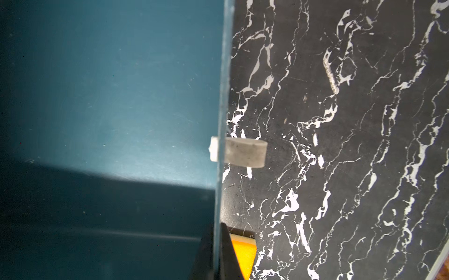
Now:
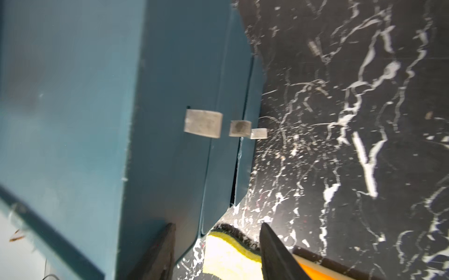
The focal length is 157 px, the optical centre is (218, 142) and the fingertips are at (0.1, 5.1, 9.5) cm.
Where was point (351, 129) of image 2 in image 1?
[240, 127]
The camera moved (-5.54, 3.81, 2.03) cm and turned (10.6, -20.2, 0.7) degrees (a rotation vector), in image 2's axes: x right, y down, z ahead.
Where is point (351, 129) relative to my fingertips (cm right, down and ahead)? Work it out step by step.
Match in image 1: (240, 127)
Lens distortion: small
Corrected for the turn = (240, 127) rotated by (-10.6, 20.2, -0.7) degrees = (302, 156)
Shift in x = 302 - 351 = -49 px
Pixels from centre = 302 - 218 = 84 px
Depth = (focal length · move right - pixels from centre · move ahead) / shift = (157 · (-5.54) - 84 · 2.03) / (-49) = (-869.78 - 170.52) / (-49) = -1040.3 / (-49) = 21.2 cm
Right of the camera ≈ 18.1 cm
Down from the camera ≈ -1.6 cm
From the fingertips = (right, down, depth) - fingertips = (18.1, -1.6, 21.2) - (0.1, 5.1, 9.5) = (18.0, -6.7, 11.7) cm
Between the fingers? no
